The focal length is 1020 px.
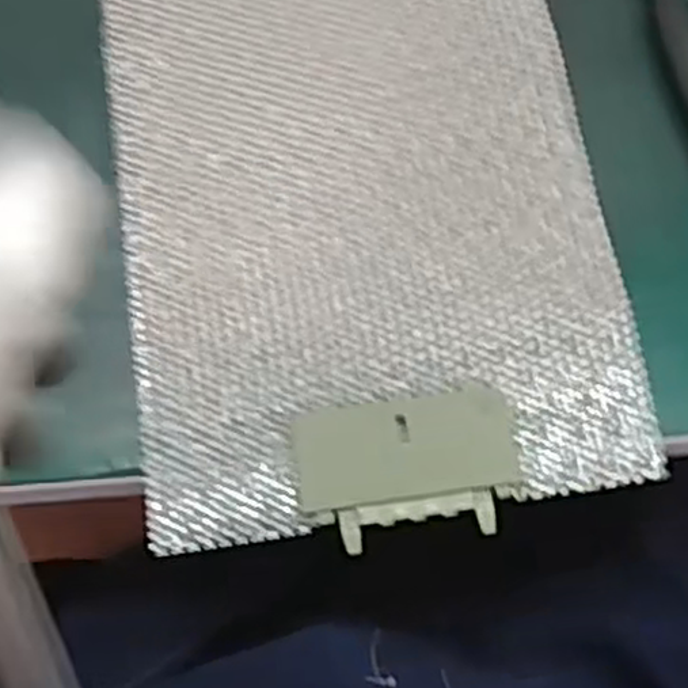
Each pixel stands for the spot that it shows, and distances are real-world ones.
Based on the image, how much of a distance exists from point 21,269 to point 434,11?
1.195 feet

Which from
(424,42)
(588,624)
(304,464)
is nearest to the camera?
(304,464)

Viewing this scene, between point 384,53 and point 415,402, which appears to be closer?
point 415,402

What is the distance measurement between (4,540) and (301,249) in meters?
0.236

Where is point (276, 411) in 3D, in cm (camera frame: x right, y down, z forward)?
(-2.7, 2.7, 40.6)

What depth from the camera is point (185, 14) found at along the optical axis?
0.490 meters

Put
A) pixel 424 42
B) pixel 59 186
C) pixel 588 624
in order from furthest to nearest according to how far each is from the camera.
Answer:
pixel 424 42 > pixel 588 624 > pixel 59 186

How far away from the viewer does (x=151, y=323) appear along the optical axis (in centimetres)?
41.8

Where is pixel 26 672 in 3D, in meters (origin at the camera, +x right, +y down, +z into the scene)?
(-0.073, 0.076, 0.236)

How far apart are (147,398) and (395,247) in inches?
4.80

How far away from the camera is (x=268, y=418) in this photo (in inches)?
15.96

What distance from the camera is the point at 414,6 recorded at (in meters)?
0.494

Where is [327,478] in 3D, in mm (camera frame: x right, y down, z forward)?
(-6, 52, 390)

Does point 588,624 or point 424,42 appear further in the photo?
point 424,42

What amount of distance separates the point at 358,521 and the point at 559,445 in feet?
0.280

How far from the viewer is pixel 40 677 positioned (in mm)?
239

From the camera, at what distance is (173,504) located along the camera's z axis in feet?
1.282

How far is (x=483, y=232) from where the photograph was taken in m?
0.437

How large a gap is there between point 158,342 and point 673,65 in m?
0.271

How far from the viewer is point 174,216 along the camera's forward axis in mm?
443

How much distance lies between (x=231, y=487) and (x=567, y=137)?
0.212 m

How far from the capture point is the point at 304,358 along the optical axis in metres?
0.414
